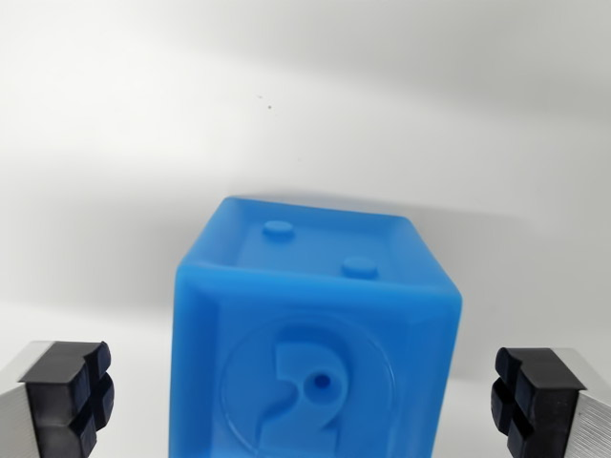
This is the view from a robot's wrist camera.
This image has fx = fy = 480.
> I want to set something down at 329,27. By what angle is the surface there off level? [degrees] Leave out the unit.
0
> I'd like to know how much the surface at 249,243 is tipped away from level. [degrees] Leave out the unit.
90
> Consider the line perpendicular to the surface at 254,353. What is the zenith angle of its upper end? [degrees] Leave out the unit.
1
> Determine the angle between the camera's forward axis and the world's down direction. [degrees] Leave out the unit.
17
